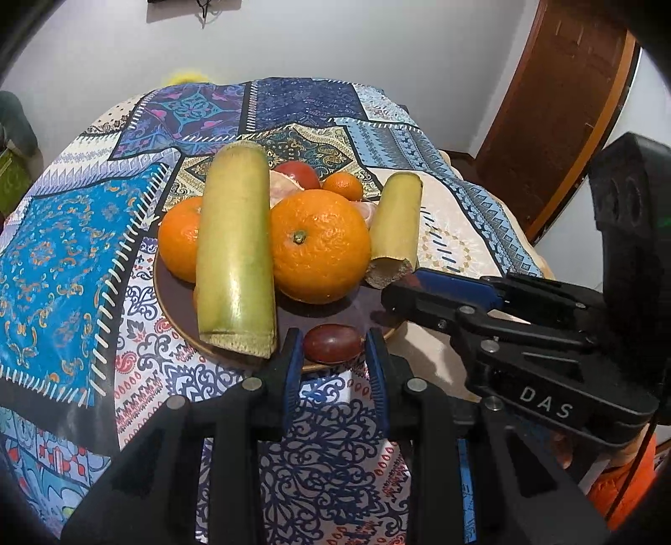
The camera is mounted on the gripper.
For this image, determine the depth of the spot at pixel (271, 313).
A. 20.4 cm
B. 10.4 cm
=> B
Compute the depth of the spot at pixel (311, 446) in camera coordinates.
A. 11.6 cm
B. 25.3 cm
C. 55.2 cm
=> A
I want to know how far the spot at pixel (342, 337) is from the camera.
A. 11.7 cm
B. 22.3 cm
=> A
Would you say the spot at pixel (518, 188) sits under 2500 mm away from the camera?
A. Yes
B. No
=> A
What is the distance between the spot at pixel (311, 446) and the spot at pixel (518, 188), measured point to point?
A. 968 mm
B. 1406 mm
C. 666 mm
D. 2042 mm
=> D
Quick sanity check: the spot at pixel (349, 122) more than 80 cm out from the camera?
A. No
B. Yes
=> A
